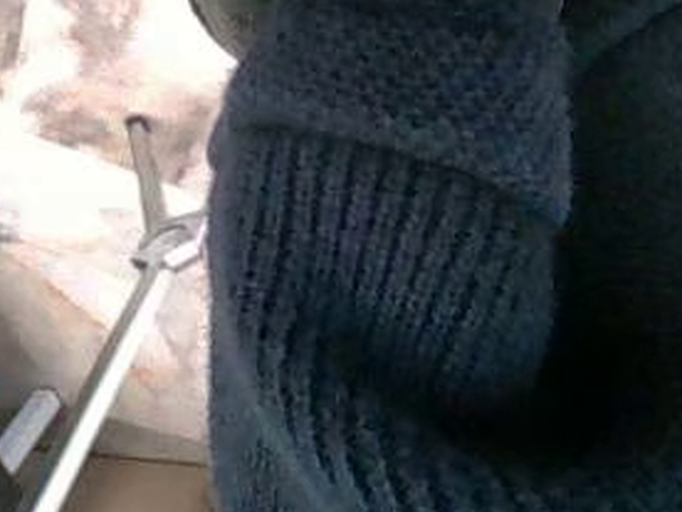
<question>Judge whether the spot at pixel (542,48) lies more than 8 cm away from the camera.
(a) Yes
(b) No</question>
<answer>b</answer>
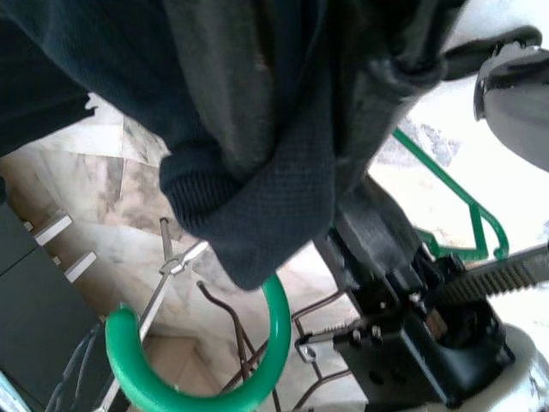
<question>Judge whether the spot at pixel (390,198) lies more than 40 cm away from the camera.
(a) Yes
(b) No</question>
<answer>b</answer>
